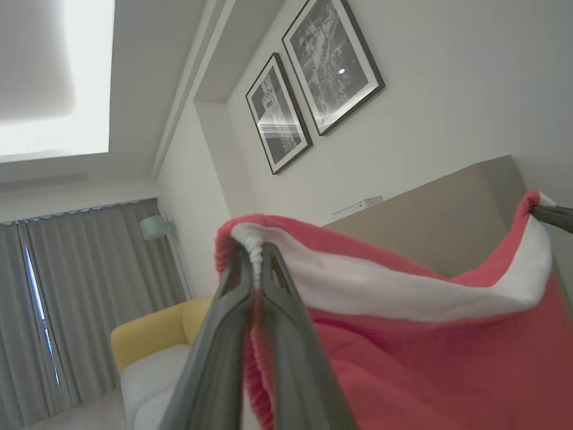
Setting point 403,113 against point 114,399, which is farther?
point 114,399

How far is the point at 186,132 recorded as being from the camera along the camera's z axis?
240.6 cm

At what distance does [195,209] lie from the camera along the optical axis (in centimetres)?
260.4

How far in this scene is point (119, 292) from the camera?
3.085m

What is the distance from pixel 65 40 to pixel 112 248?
2.205 metres

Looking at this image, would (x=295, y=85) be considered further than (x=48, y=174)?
No

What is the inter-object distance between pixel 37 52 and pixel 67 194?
6.023 feet

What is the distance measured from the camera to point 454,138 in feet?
3.756

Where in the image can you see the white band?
(379, 292)

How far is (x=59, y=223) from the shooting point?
2.985 meters

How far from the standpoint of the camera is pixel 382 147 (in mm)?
1368

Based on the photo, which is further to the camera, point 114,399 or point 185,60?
point 114,399

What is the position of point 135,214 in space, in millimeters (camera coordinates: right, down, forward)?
(-1882, -7, 3464)

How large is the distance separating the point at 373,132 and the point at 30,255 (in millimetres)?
3463

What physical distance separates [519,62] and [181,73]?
2056 mm

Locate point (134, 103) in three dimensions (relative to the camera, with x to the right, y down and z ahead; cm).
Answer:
(-124.3, -92.1, 229.4)

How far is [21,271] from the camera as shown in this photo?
104.72 inches

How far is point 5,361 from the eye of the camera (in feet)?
7.758
